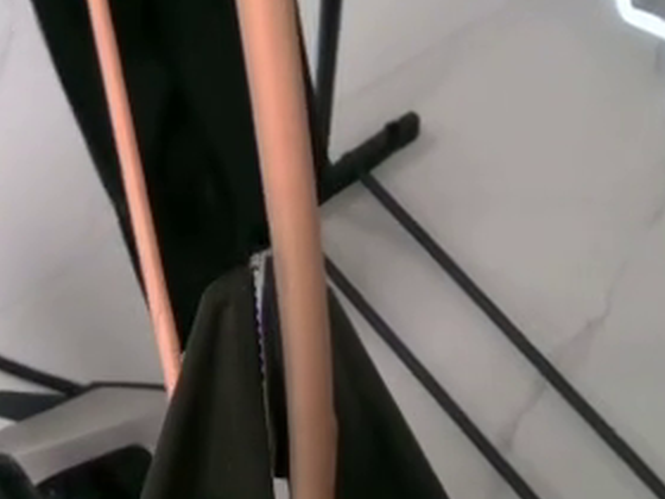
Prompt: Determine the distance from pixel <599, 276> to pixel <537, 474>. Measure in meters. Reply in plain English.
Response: ~0.313 m

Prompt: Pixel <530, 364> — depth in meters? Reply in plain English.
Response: I'd say 1.146 m.

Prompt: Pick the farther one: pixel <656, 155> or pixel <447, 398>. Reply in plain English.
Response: It's pixel <656, 155>.

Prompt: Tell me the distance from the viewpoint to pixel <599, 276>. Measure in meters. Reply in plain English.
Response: That's 1.212 m.

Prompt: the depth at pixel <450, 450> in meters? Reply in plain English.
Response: Looks like 1.086 m.

